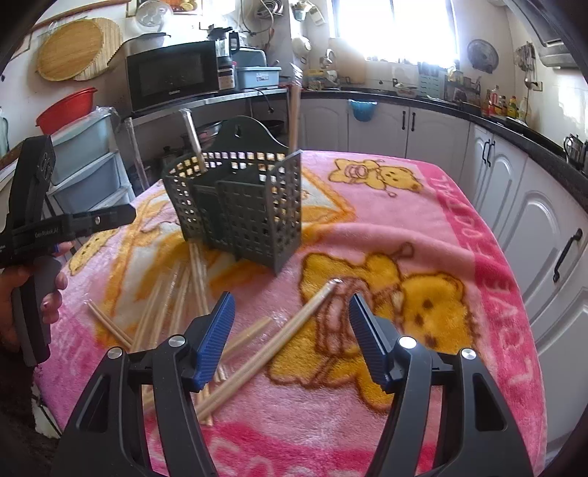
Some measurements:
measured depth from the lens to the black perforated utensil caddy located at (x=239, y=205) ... 0.222 meters
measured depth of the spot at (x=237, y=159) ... 0.277 meters
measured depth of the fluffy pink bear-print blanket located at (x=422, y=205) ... 0.357 meters
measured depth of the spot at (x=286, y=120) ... 1.514 meters
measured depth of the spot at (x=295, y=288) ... 0.239 meters
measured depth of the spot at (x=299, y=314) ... 0.206 meters
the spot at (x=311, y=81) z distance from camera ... 1.625 meters
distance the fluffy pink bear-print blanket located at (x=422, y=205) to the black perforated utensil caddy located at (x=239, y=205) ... 0.321 meters
